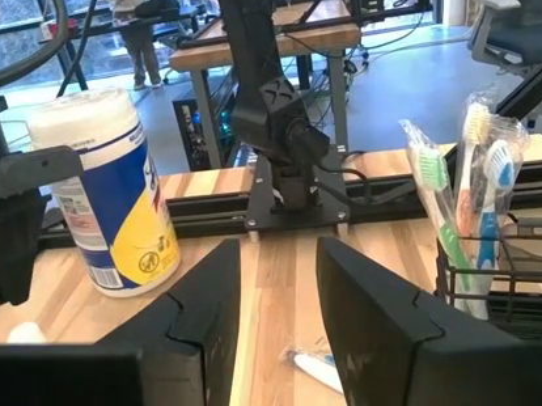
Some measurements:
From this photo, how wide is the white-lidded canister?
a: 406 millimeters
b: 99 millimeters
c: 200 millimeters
b
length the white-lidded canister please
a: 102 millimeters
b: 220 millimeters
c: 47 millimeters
b
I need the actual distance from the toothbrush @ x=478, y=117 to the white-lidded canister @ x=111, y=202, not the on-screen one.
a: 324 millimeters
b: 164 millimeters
a
